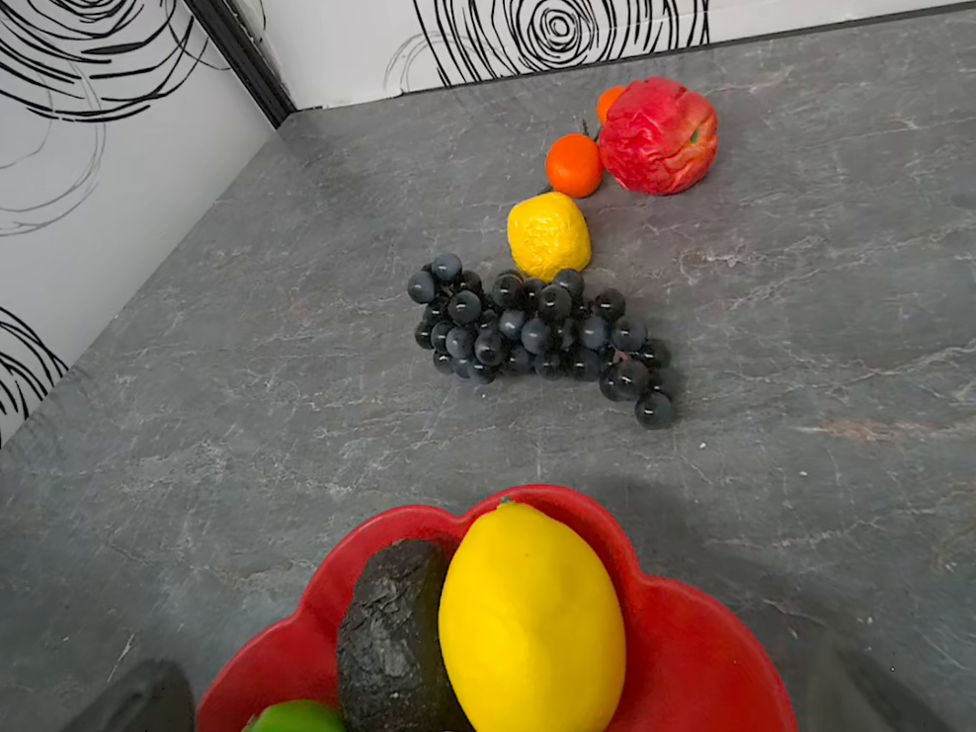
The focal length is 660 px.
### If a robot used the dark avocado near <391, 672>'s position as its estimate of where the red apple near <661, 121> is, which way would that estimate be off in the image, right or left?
left

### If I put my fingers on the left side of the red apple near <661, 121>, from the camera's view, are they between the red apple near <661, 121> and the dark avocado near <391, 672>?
yes

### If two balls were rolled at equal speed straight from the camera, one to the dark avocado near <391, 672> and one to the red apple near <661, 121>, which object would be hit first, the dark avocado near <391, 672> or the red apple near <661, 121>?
the dark avocado

